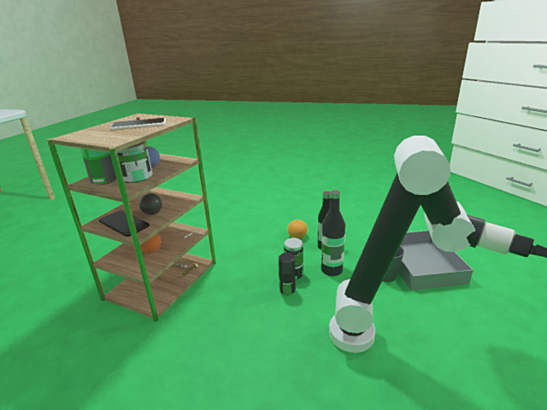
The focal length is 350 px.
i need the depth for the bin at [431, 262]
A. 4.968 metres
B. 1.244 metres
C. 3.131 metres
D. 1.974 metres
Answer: B
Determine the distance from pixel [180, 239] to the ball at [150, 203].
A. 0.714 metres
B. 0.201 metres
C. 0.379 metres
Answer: B
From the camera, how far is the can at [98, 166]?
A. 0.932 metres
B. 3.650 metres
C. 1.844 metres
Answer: A
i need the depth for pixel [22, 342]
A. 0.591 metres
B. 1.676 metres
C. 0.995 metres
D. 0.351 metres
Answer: C
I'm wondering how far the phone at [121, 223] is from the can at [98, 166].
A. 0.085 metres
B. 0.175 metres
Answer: B
